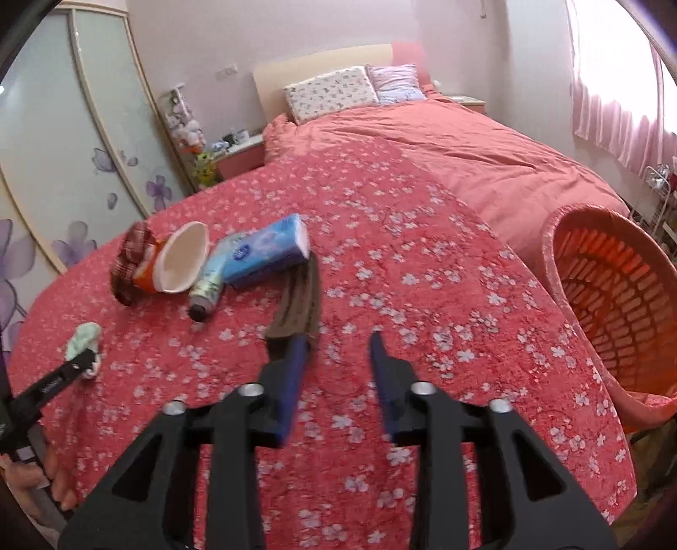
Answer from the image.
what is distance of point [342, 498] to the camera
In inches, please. 3.7 inches
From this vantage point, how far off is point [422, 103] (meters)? 1.537 meters
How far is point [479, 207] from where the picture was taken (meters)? 0.605 meters
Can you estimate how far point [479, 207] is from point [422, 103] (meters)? 1.445 meters
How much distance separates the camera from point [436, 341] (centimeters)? 14.7 centimeters
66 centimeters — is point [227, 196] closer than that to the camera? yes
